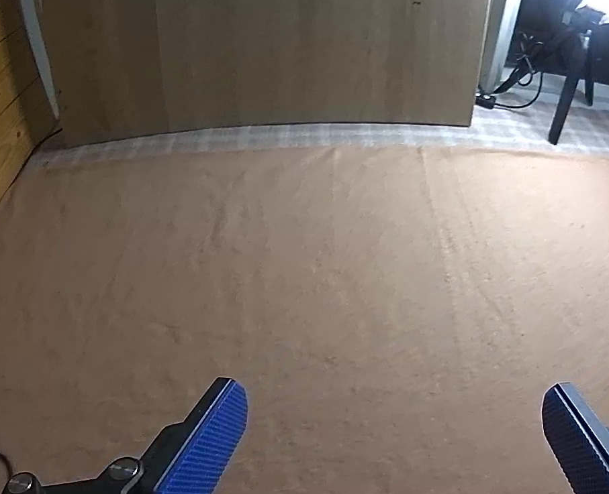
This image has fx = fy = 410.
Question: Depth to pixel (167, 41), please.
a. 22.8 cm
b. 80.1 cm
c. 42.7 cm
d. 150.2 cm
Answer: c. 42.7 cm

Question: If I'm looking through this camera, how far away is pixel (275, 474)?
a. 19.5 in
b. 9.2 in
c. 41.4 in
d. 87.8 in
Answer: b. 9.2 in

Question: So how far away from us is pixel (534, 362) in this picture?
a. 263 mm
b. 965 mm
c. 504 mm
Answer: a. 263 mm

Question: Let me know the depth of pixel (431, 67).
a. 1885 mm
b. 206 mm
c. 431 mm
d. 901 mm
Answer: c. 431 mm

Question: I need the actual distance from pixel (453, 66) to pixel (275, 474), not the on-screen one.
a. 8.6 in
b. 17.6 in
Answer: b. 17.6 in

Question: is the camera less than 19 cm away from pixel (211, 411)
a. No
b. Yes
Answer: b. Yes

